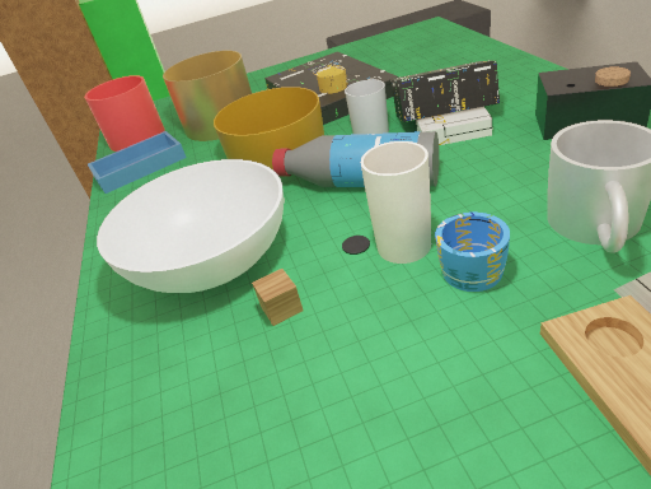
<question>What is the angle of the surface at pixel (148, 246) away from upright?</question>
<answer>45°</answer>
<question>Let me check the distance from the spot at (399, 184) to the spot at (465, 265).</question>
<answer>7.6 centimetres</answer>
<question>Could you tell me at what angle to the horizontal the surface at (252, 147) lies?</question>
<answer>87°</answer>
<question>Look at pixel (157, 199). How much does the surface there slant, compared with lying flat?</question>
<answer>71°</answer>
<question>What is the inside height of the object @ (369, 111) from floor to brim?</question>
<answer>5.0 centimetres</answer>
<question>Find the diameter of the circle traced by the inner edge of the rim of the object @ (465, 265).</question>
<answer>4.5 centimetres</answer>
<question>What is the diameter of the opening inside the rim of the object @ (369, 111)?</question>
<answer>4.4 centimetres</answer>
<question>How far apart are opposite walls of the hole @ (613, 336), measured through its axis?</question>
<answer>3.3 centimetres</answer>
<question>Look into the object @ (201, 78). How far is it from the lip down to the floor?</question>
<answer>8.2 centimetres</answer>
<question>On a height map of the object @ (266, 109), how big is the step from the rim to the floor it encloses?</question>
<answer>5.1 centimetres</answer>
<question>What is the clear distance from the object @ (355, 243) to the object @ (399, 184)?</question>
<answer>0.7 centimetres</answer>
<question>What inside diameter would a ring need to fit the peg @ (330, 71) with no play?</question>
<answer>4.0 centimetres</answer>
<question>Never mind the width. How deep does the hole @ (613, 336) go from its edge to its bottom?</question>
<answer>0.9 centimetres</answer>
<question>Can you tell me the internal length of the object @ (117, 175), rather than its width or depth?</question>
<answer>10.3 centimetres</answer>
